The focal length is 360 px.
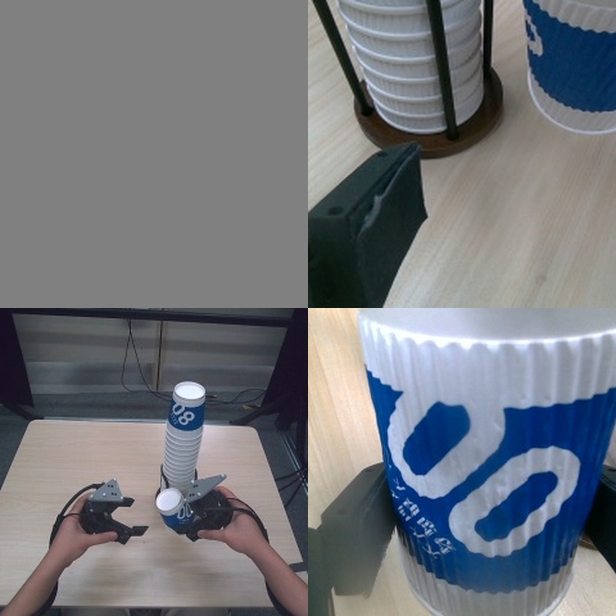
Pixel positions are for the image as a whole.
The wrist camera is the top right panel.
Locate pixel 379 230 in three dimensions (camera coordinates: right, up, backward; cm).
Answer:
(-1.7, -1.6, -7.9)

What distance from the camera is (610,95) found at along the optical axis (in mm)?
132

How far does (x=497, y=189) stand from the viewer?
230 millimetres

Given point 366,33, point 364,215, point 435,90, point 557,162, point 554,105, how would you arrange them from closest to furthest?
1. point 364,215
2. point 554,105
3. point 366,33
4. point 435,90
5. point 557,162

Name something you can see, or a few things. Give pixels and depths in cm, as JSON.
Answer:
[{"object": "cup", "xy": [599, 48], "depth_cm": 11.2}]

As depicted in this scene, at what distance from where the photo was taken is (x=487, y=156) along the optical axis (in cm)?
24.6

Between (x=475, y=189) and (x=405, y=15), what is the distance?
4.39 inches

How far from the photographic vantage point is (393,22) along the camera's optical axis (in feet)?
0.59

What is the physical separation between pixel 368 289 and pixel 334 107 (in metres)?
0.23

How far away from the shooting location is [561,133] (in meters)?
0.26

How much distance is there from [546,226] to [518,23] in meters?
0.21

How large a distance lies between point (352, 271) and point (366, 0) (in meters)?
0.14

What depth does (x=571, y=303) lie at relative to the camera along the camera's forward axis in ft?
0.61

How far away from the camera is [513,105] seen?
0.27 meters

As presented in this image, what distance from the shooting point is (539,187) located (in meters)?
0.23

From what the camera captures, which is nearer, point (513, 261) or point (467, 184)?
point (513, 261)

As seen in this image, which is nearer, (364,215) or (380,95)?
(364,215)

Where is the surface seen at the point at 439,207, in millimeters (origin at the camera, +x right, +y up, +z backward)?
(-12, -32, -225)
